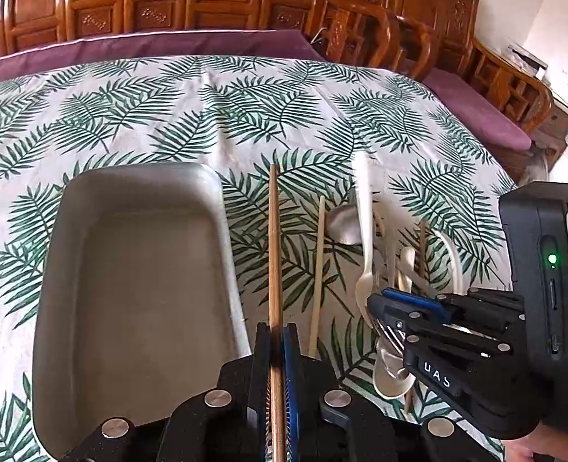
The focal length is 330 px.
> How far from the camera would you say pixel (x=146, y=19) is? Use a full sentence.
Pixel (x=146, y=19) has a depth from the camera of 92.0 centimeters.
> Does pixel (x=27, y=311) lie beyond 10 centimeters of the camera? Return a boolean.
true
> Can you tell how far pixel (x=13, y=226) is from the camera? Use a full sentence.
Pixel (x=13, y=226) has a depth from the camera of 23.4 centimeters.
